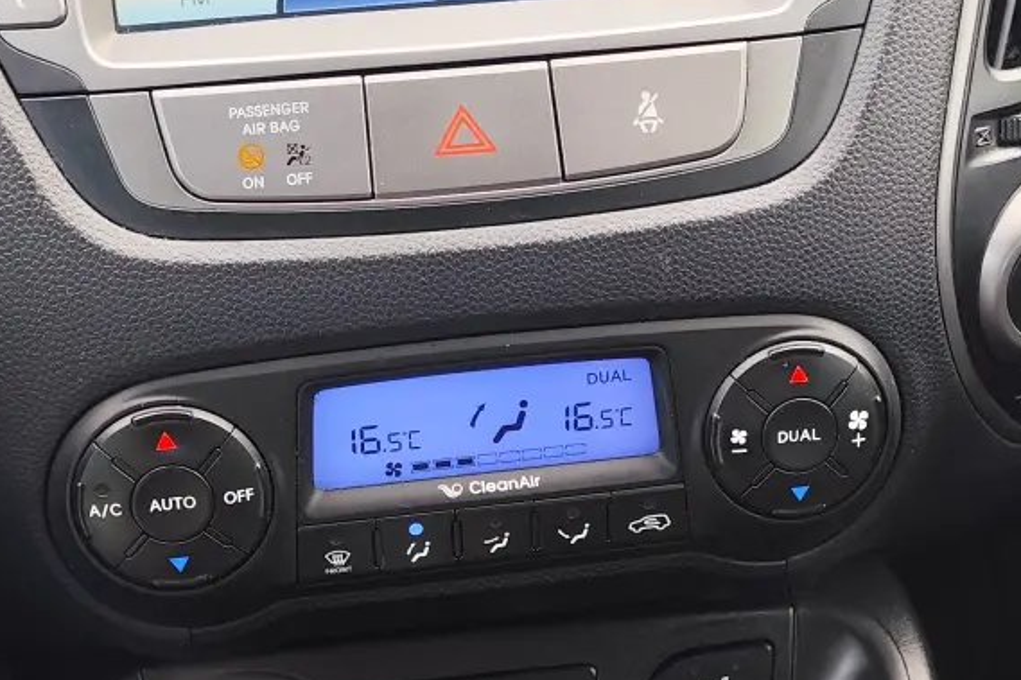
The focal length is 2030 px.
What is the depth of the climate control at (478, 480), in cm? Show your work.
Opposite edges: (53, 500), (897, 420)
Real size ≈ 20.2 cm
Size in pixels = √((897 - 53)² + (500 - 420)²) = 848 px
Depth = focal length × real size / size in pixels = 2030 × 20.2 / 848 = 48.4 cm
